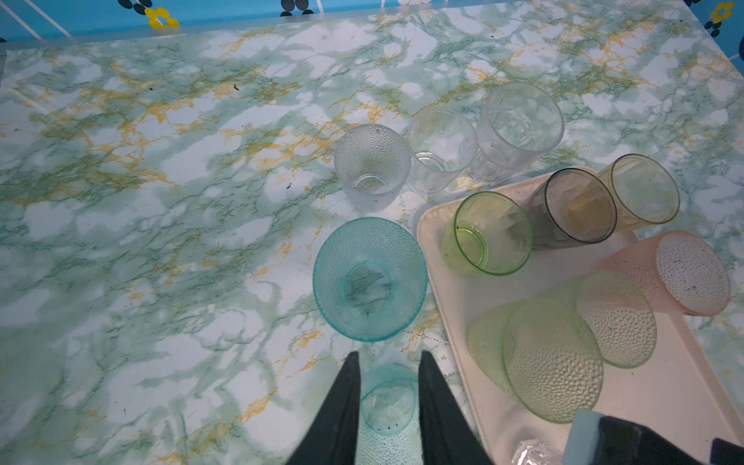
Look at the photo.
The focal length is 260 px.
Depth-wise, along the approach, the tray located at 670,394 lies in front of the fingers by 4 inches.
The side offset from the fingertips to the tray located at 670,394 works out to 12 inches right.
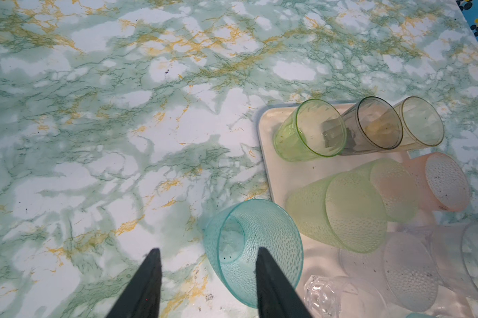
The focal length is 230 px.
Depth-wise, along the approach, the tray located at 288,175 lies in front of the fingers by 9 inches.
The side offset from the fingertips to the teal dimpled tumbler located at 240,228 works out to 2 inches right.
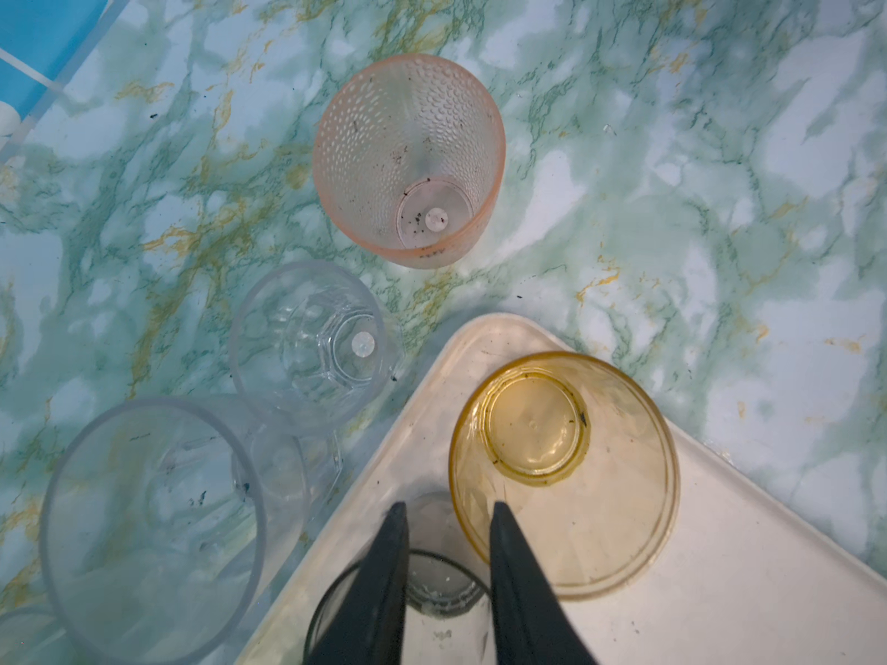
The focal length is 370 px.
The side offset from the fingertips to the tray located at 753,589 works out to 6 inches right.
